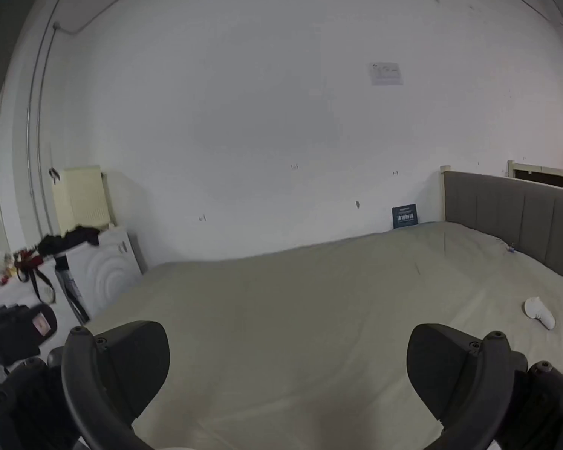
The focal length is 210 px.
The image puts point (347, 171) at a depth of 46.8 inches.
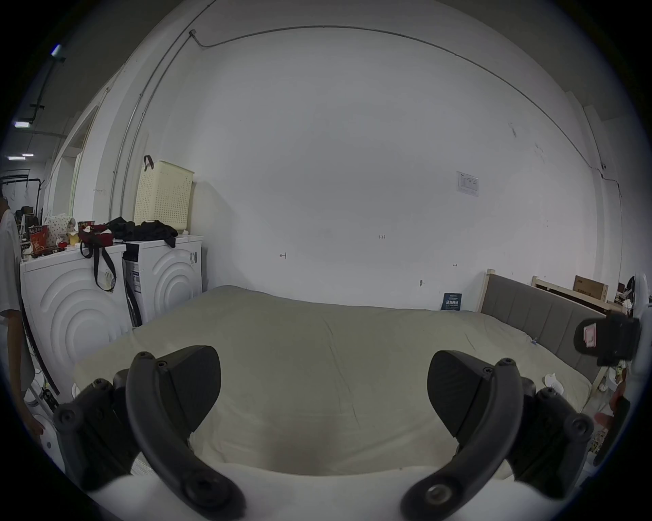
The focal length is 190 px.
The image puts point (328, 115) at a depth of 44.5 inches.
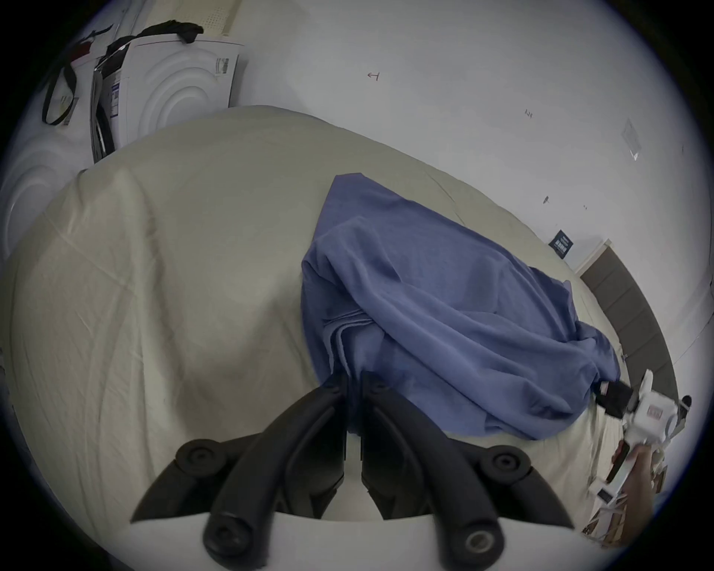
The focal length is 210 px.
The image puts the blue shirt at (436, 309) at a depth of 6.6 inches.
